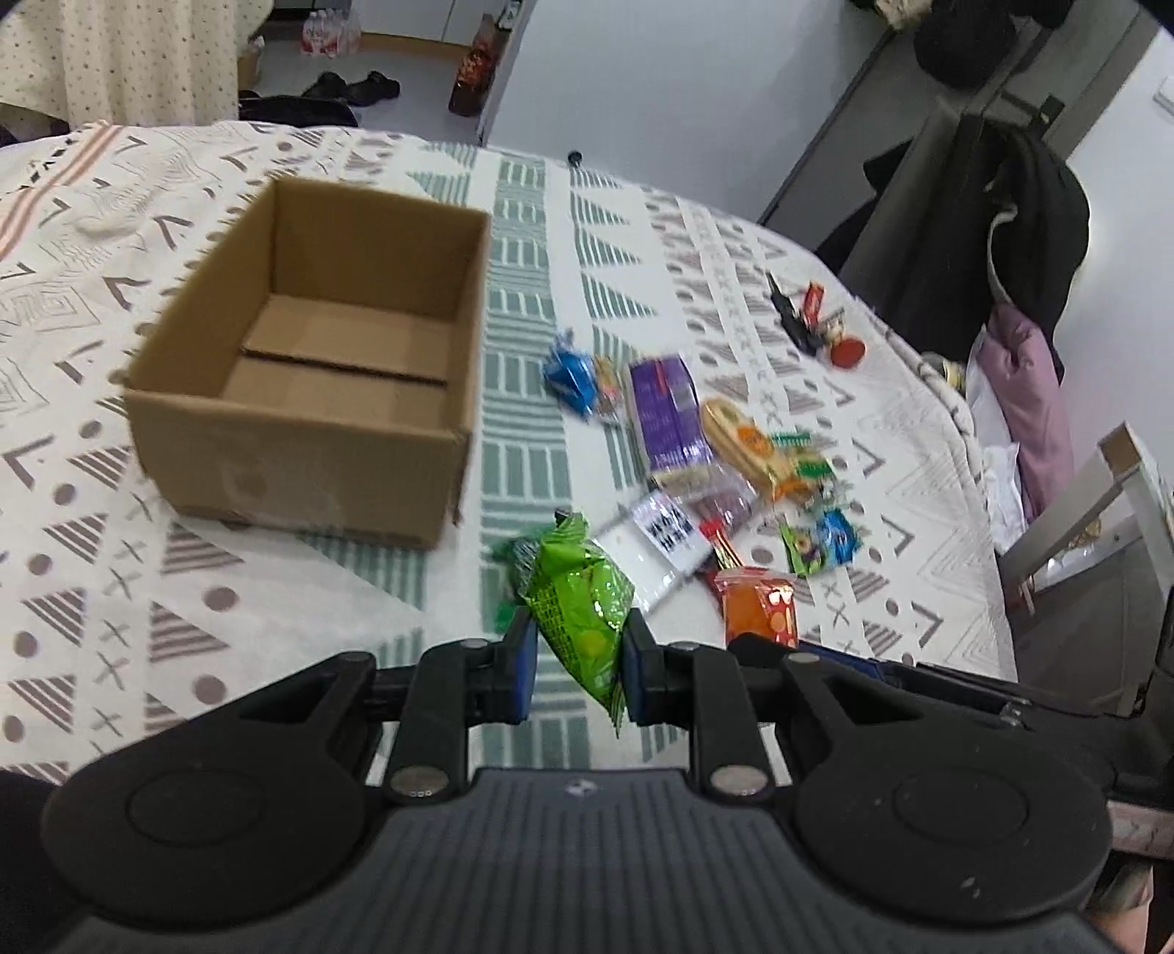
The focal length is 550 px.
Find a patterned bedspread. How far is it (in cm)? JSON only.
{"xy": [136, 617], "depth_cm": 20.5}
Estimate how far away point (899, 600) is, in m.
0.390
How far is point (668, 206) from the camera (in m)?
0.630
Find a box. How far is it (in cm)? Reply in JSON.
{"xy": [303, 385], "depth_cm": 31.3}
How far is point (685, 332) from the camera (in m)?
0.484
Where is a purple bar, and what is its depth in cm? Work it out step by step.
Pixel: (666, 412)
Edge pixels: (635, 422), (698, 405)
Apparent size = sqrt((698 - 635)^2 + (422 - 405)^2) = 65 px
True size: about 4.6 cm
Distance = focal length * true size / apparent size = 550 * 4.6 / 65 = 38.9 cm
